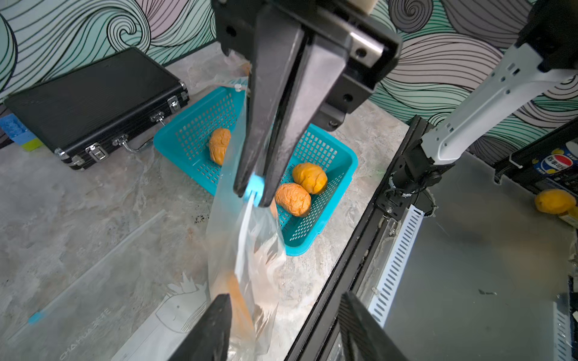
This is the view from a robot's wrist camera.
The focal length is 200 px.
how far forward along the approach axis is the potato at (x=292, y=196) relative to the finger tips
0.312 m
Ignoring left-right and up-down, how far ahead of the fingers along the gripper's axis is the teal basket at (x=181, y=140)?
0.370 m
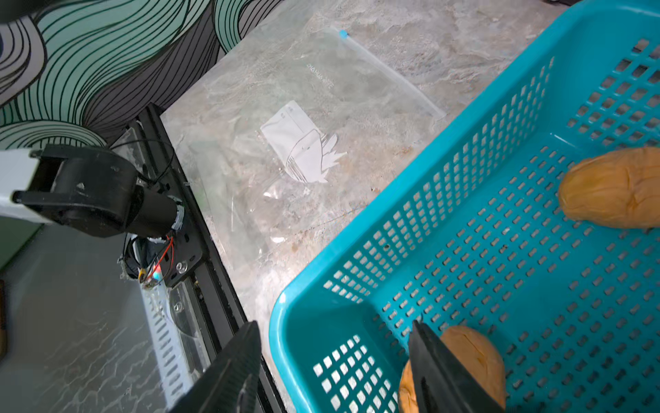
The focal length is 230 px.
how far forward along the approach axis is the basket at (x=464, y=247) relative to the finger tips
0.136 m
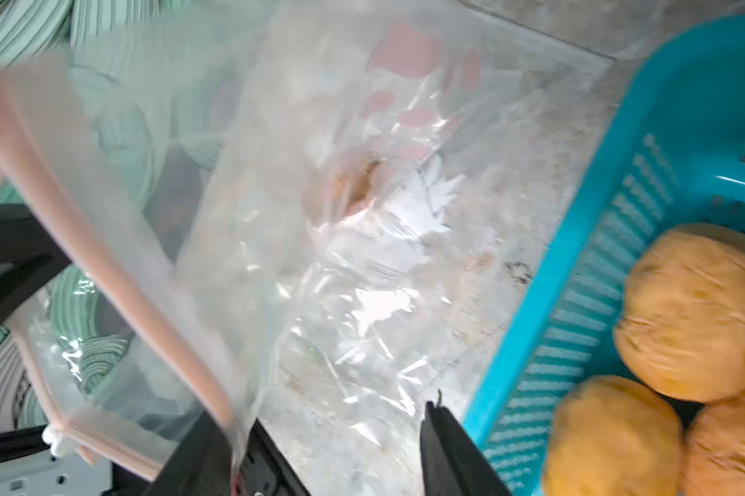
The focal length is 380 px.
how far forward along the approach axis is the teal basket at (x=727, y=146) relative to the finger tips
0.155 m
